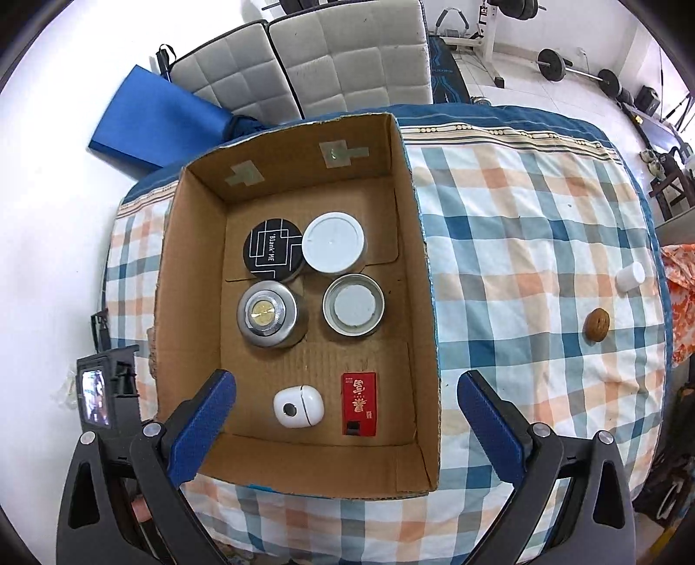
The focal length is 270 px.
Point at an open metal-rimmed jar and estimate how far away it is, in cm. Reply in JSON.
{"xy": [354, 305], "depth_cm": 27.9}
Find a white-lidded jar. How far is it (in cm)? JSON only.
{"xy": [333, 249], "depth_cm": 27.6}
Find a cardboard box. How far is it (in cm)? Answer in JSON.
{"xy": [191, 270], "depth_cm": 28.5}
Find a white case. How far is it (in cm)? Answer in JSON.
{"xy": [299, 407], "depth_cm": 26.3}
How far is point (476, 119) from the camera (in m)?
0.31
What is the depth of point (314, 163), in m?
0.30
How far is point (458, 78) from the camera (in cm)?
102.2
